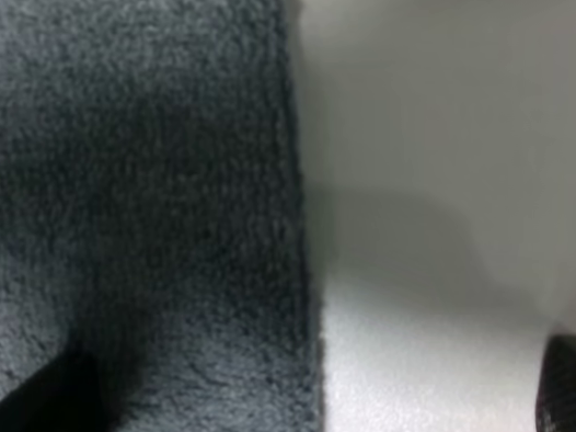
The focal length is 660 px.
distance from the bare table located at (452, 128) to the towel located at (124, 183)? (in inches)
They're about 2.0 in apart.
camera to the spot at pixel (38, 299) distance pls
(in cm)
11.2 cm or so.
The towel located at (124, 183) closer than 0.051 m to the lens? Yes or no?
No
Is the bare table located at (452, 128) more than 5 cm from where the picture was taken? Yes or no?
Yes
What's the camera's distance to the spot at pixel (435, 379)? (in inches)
About 4.6 in from the camera.
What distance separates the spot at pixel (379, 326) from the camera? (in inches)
Its depth is about 4.5 in.
